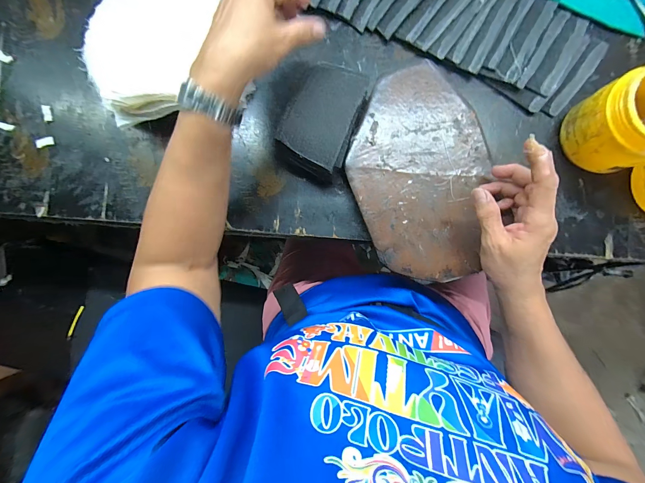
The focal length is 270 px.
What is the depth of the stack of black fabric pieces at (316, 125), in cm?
33.9
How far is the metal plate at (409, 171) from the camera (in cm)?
33.9
